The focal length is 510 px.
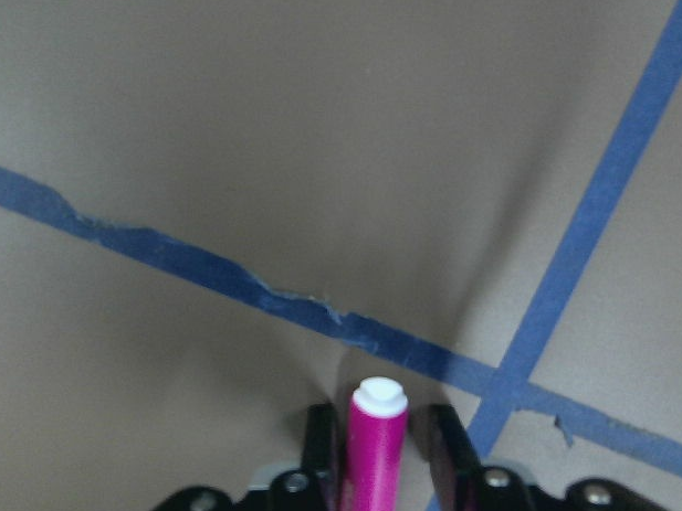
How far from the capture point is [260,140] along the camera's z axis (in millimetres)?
135

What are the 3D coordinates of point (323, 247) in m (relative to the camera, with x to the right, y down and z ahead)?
(-0.005, -0.002, 0.141)

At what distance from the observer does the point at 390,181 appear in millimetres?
138

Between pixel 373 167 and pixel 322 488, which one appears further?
pixel 373 167

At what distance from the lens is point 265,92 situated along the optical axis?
0.133 meters

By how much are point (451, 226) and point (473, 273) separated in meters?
0.015

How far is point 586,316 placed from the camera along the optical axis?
14.6 centimetres

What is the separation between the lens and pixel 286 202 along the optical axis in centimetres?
13.9

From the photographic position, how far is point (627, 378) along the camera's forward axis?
0.149 meters

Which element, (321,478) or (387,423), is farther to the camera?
(387,423)

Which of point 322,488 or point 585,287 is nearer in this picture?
point 322,488

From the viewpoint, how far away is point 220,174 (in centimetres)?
13.7

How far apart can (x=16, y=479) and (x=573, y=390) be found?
168mm

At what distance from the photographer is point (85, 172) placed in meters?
0.137

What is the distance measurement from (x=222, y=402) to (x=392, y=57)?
0.350 ft

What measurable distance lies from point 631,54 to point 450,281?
7.5cm

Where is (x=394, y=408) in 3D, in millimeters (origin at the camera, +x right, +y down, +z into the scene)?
(14, 42, 139)

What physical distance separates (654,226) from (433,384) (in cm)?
7.5

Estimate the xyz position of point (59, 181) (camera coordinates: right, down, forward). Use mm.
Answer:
(-75, -20, 137)

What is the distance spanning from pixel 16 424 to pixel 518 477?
0.460ft

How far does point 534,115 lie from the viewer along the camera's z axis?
0.441 feet
